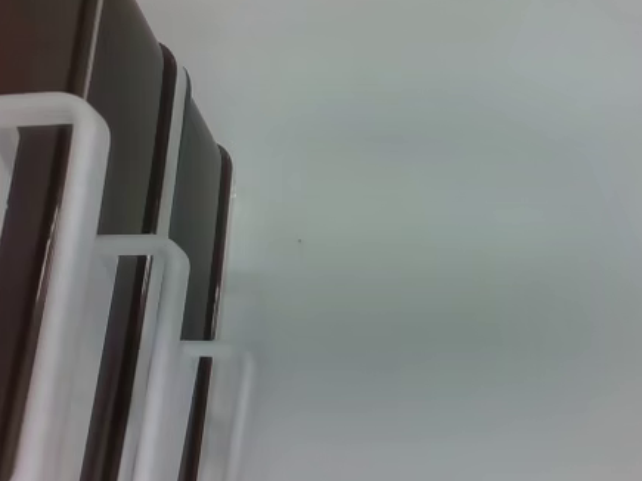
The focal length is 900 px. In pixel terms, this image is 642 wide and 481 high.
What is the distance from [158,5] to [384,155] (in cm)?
16.4

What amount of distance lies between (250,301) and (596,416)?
17.3 cm

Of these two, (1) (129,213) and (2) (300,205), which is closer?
(1) (129,213)

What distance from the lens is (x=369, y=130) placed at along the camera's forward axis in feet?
1.567

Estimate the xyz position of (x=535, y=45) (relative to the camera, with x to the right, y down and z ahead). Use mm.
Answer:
(113, -103, 482)

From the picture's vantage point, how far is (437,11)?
49.6 centimetres

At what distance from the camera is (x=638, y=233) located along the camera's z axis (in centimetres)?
44.0

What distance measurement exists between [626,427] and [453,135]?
0.544 ft

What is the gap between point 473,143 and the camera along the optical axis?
0.467 m

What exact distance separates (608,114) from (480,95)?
6.5cm

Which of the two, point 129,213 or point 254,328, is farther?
point 254,328

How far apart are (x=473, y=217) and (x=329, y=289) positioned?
8.0cm

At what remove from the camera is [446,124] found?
18.62 inches

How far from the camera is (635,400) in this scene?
414 millimetres

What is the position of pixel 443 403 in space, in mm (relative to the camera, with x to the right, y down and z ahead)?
(57, 77, 425)

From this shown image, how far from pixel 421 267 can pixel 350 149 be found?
75 millimetres

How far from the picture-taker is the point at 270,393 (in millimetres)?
438

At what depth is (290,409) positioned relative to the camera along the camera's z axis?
1.424ft

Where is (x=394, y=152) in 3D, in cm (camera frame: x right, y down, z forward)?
(3.8, -4.6, 47.2)

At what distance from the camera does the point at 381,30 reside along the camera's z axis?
496 millimetres
